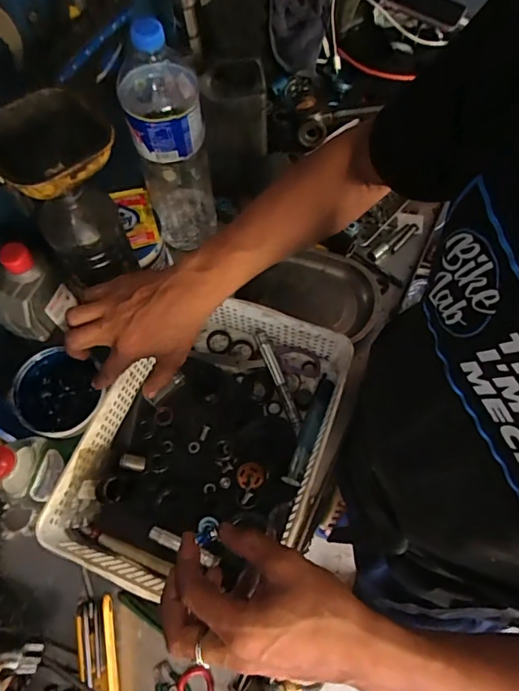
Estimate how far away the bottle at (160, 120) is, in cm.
57.5
